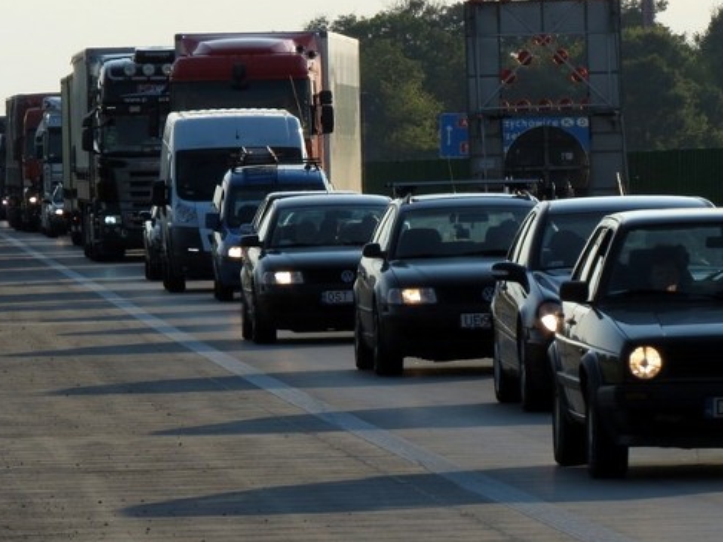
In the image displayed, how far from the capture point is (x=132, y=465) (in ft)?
53.4

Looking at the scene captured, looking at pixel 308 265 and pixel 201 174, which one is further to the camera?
pixel 201 174

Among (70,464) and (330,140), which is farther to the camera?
(330,140)

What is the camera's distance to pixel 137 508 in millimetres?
14003

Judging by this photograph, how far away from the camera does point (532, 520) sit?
1319cm

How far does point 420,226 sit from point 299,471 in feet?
28.3

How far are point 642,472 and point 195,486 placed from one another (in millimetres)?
2305

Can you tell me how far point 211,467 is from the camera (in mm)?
16114

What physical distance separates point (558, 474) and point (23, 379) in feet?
31.3

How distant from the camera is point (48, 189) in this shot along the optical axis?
3106 inches

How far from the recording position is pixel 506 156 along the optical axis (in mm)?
40657

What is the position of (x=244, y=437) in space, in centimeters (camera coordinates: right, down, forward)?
(-71, 100, 1805)

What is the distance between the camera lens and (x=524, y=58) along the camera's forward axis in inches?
1588

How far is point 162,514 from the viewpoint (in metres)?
13.7

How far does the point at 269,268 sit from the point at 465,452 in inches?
486

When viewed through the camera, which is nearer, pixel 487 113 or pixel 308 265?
pixel 308 265

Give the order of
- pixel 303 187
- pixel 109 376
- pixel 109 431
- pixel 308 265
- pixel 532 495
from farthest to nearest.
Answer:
1. pixel 303 187
2. pixel 308 265
3. pixel 109 376
4. pixel 109 431
5. pixel 532 495

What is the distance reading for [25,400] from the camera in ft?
71.0

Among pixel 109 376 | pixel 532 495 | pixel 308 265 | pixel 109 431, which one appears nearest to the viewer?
pixel 532 495

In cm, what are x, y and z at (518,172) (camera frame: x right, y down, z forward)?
(215, -134, 4075)

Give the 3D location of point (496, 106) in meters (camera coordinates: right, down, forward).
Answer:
(1.83, -2.23, 40.34)

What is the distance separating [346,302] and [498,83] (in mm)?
11857

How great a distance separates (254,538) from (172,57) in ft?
124
